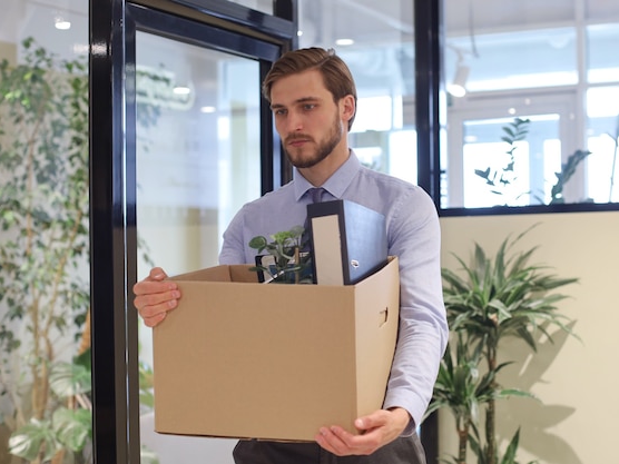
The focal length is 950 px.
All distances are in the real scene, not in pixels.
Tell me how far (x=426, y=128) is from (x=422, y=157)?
130 mm

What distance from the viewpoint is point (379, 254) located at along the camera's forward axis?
60.6 inches

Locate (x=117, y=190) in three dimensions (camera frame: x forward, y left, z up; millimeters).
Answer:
(2816, 571, 122)

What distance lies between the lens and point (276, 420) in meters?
1.36

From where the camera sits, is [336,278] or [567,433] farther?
[567,433]

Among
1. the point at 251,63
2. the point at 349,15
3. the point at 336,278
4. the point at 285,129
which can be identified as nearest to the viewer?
the point at 336,278

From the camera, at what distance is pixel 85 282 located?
9.32ft

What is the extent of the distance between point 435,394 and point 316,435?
240 cm

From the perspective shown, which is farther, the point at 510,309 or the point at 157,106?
the point at 510,309

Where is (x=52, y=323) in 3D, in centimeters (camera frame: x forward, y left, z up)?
(280, 76, -27)

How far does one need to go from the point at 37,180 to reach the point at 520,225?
81.7 inches

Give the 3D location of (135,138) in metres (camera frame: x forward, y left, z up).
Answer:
(2.91, 0.53, 0.29)

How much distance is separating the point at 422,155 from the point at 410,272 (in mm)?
2585

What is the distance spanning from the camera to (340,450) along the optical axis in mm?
1320

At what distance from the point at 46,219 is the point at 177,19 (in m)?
0.78

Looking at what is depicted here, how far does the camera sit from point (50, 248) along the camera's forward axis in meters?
2.80

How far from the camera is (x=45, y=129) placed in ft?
9.19

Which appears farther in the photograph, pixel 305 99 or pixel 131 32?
pixel 131 32

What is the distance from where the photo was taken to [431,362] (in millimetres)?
1561

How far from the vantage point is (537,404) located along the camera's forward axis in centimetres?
392

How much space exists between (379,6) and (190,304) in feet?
10.2

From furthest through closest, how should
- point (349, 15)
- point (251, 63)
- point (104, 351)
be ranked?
point (349, 15) > point (251, 63) > point (104, 351)

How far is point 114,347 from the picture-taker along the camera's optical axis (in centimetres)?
282
